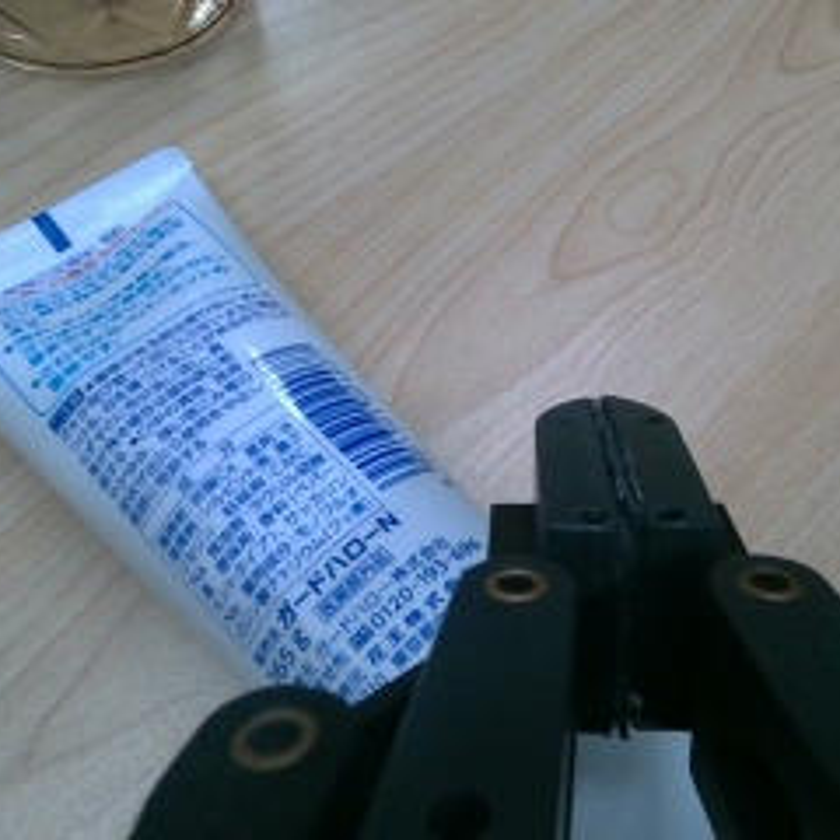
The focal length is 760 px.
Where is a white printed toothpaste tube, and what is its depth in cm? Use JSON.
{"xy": [113, 327], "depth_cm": 12.3}
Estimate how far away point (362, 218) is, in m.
0.165
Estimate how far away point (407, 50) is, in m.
0.189
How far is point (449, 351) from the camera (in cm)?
15.3
